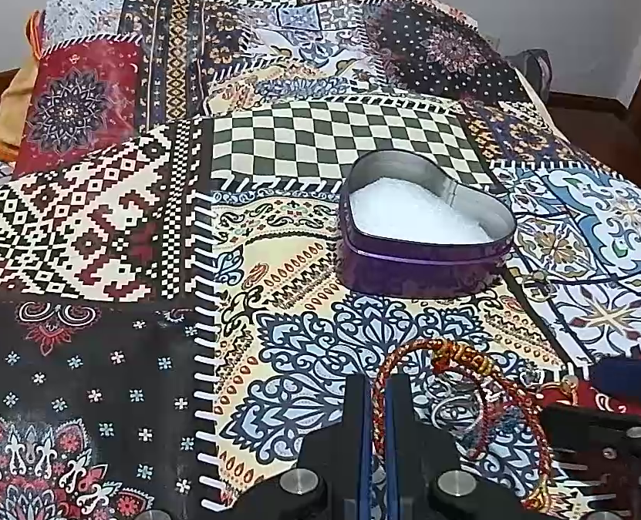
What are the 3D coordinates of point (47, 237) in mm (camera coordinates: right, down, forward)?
(-168, -14, 256)

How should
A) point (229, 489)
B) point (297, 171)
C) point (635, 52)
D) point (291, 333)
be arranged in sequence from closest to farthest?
1. point (229, 489)
2. point (291, 333)
3. point (297, 171)
4. point (635, 52)

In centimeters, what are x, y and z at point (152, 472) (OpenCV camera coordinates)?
(-7.0, 8.4, 16.8)

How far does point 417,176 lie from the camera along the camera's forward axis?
292 mm

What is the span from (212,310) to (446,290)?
0.392 feet

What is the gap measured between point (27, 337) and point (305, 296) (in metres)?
0.14

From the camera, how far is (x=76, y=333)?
20.4 cm

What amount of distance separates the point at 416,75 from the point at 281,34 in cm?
20.9

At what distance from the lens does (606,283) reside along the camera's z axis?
268mm

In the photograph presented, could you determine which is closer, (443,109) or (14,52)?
(443,109)

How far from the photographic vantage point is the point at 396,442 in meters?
0.09

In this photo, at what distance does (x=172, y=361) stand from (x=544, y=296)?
0.665 ft

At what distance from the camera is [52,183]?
0.28m

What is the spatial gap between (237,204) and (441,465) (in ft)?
0.75

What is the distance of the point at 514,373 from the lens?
0.20 metres

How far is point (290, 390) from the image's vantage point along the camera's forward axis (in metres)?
0.19

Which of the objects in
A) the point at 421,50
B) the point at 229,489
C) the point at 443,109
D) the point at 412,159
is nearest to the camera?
the point at 229,489

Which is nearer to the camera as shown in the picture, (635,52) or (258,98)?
(258,98)

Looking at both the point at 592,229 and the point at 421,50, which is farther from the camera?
the point at 421,50

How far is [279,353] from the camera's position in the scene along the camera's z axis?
200 millimetres

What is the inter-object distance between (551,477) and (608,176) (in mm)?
331

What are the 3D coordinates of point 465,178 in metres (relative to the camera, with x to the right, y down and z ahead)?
(0.107, -0.062, 0.339)

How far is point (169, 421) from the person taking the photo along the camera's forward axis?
188 millimetres
